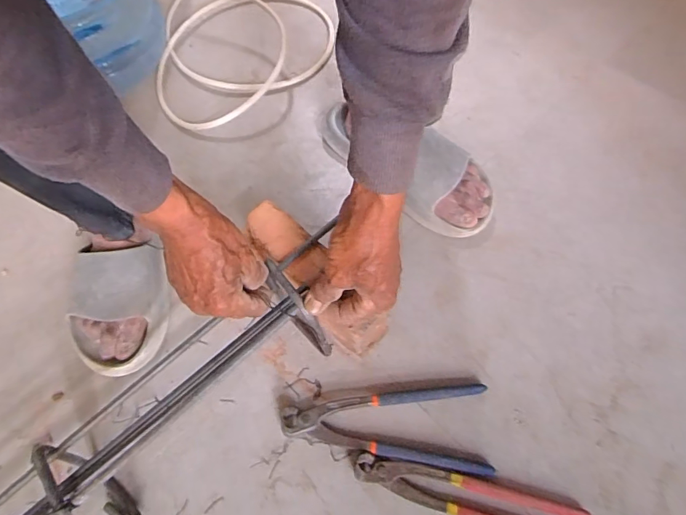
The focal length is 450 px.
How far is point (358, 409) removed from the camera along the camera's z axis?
489mm

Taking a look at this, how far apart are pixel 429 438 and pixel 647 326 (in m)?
0.274

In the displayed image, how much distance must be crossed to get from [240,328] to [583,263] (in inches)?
16.62

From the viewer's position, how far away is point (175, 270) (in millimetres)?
378

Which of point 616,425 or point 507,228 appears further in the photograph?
point 507,228

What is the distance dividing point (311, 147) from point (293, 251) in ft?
0.831

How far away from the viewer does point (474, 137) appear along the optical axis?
0.683 meters

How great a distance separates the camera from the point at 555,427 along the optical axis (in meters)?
0.470

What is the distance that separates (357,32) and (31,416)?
53.8 centimetres

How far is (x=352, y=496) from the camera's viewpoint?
17.79 inches

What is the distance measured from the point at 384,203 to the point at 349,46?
105 millimetres

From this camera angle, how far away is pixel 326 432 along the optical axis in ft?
1.560

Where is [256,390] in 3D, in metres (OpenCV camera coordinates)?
(-0.100, 0.153, 0.510)

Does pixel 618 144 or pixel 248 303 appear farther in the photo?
pixel 618 144

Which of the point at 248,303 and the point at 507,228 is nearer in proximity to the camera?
the point at 248,303

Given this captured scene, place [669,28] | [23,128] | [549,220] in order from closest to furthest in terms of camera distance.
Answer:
[23,128] → [549,220] → [669,28]

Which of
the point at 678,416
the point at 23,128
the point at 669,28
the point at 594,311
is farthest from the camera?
the point at 669,28

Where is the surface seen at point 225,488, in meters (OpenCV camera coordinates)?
(-0.123, 0.240, 0.461)

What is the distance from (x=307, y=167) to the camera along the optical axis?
0.650 meters

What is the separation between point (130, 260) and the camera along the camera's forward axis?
1.704 feet

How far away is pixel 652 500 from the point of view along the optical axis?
1.433ft

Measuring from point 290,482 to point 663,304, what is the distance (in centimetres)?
45.5

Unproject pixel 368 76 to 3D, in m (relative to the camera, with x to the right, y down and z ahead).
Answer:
(0.015, -0.107, 0.264)
